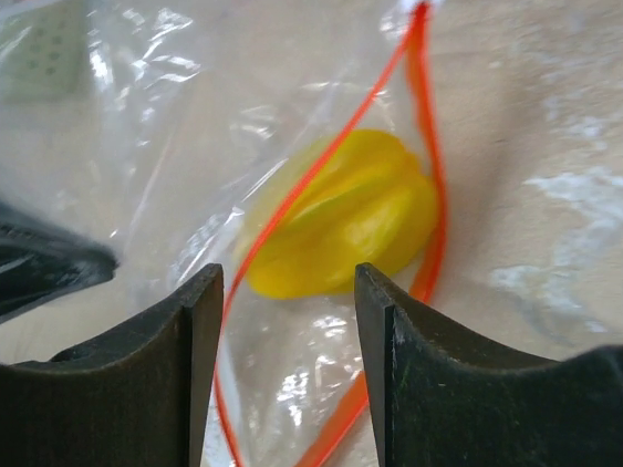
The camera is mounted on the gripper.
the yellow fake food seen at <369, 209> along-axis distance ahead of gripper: 22 mm
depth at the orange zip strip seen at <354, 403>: 189 mm
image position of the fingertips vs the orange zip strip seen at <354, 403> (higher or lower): higher
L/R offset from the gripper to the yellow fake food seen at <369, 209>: 29 mm to the right
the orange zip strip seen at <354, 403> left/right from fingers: 29 mm to the right
